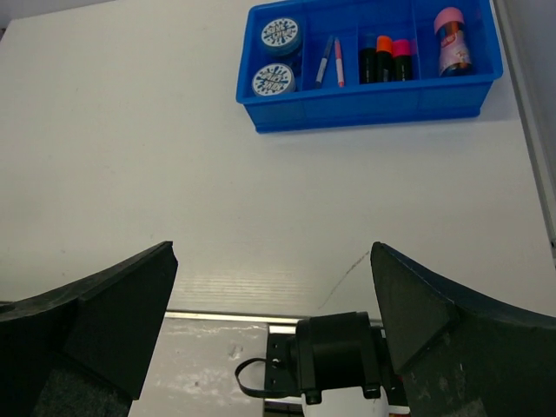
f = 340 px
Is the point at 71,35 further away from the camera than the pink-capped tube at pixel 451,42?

yes

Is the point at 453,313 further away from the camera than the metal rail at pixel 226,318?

no

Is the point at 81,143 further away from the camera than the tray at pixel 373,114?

yes

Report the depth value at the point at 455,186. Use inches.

Somewhere near 18.0 inches.

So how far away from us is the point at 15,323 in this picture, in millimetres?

62 millimetres, roughly.

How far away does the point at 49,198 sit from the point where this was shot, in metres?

Estimated at 0.613 metres.

